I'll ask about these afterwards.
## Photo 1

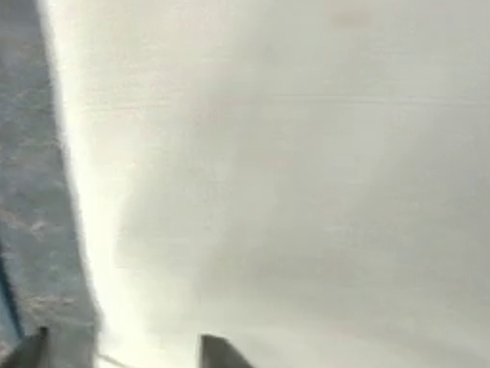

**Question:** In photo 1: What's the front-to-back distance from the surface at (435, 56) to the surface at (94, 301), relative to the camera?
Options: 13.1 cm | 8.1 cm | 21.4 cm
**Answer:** 8.1 cm

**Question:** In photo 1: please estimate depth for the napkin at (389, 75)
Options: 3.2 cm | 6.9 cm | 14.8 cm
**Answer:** 14.8 cm

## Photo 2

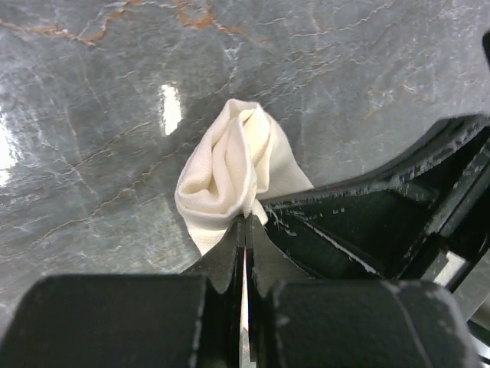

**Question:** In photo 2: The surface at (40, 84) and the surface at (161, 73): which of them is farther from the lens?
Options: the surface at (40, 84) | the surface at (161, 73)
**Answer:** the surface at (161, 73)

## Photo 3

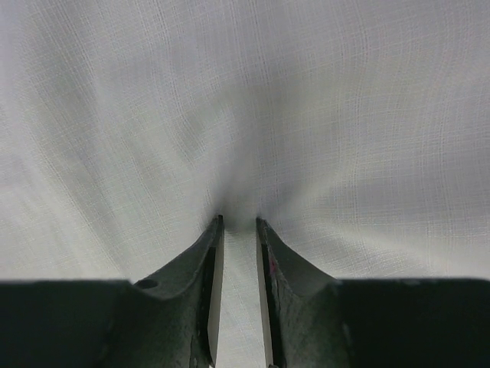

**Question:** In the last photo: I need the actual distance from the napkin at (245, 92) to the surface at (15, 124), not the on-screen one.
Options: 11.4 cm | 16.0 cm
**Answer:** 11.4 cm

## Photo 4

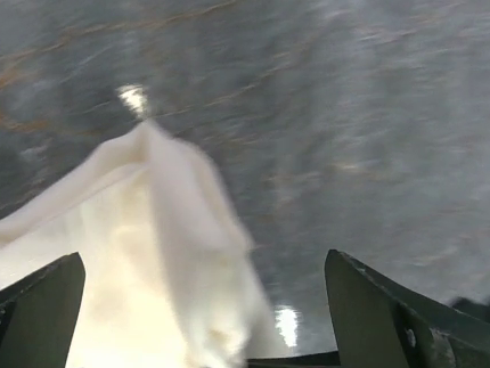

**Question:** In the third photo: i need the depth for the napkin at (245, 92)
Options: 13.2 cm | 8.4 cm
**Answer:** 13.2 cm

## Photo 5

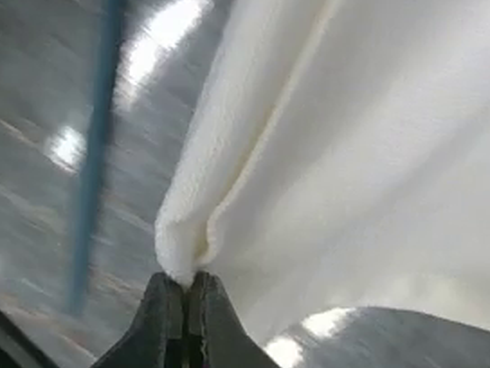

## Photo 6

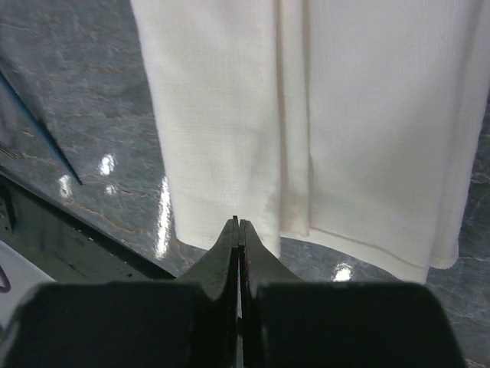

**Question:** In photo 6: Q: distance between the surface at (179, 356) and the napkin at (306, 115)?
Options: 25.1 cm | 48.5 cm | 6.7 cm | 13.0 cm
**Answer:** 13.0 cm

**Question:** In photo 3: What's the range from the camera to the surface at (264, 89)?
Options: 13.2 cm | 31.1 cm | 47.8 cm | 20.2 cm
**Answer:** 13.2 cm

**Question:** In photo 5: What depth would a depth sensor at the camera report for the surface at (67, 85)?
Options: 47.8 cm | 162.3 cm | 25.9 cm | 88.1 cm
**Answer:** 25.9 cm

